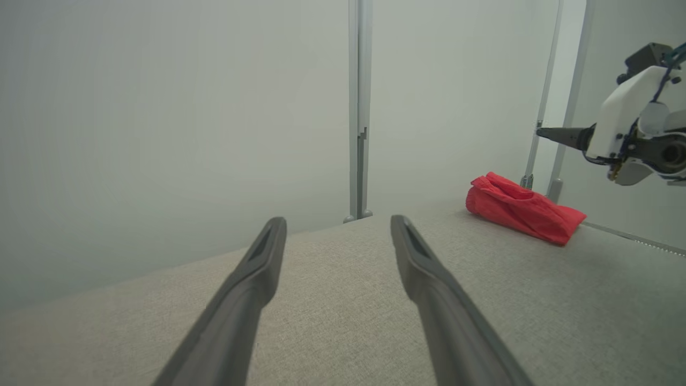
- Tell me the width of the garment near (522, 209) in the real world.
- Looks like 6.4 centimetres.
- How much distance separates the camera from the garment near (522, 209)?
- I'd estimate 38.2 centimetres.
